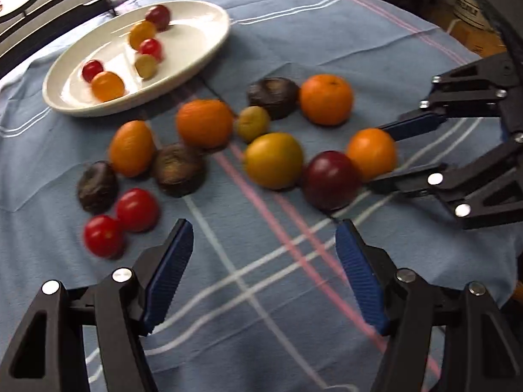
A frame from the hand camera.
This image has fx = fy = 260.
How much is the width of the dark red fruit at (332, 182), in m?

Close to 0.04 metres.

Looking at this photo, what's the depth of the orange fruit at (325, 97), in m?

Somewhere near 0.20 metres.

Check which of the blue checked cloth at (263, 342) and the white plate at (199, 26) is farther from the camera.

The farther one is the white plate.

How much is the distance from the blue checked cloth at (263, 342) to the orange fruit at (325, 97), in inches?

I'd say 7 inches.

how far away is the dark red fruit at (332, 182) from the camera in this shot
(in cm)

Around 15 centimetres.

